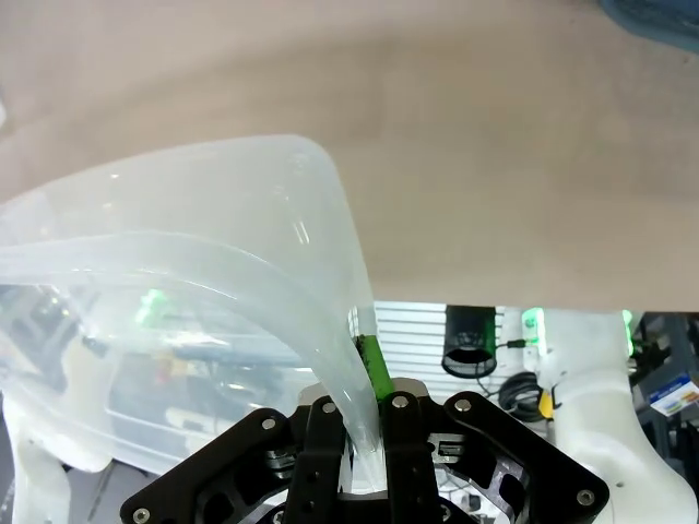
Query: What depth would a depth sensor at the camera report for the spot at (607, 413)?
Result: 0.364 m
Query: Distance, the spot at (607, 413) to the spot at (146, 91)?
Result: 0.575 m
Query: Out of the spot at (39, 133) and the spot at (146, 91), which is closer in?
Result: The spot at (146, 91)
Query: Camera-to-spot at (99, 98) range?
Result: 0.305 m
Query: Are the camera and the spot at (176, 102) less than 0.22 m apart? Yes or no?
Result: No
